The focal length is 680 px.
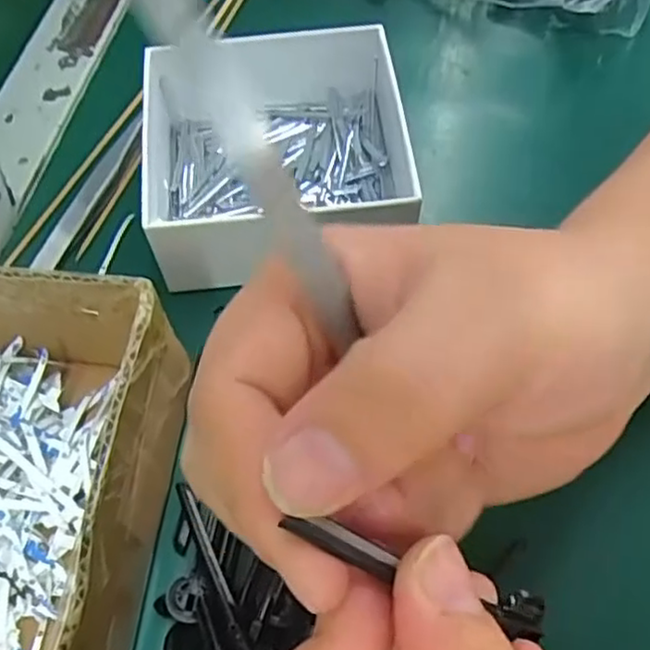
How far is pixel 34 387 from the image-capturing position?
0.240m

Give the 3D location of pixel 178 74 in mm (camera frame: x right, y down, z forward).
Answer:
(-65, -111, 307)

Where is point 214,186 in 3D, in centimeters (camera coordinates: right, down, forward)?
(-4.9, -6.2, 30.7)

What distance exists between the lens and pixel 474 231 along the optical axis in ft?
0.505

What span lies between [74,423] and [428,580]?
17.5cm

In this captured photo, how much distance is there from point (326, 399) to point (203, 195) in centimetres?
21.7

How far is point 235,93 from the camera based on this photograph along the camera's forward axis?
0.318 m

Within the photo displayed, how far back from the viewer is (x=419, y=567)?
11.1 centimetres

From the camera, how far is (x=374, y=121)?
0.321 meters

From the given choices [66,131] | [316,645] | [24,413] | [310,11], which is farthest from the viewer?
[310,11]

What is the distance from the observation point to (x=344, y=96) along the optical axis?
32.5cm

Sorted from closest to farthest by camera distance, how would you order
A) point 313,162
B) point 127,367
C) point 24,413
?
point 127,367, point 24,413, point 313,162

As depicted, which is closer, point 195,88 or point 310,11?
point 195,88

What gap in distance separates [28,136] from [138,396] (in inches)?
7.49

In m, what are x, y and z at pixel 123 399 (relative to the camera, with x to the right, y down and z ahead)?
(-0.057, 0.021, 0.195)

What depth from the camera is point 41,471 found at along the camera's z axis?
9.04 inches

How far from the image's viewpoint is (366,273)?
138mm

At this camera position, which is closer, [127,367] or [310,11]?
[127,367]

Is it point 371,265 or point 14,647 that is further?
point 14,647

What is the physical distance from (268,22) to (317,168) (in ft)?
0.498

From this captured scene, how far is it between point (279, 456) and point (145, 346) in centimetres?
11.2

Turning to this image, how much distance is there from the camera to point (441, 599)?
108mm

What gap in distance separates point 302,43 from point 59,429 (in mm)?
189
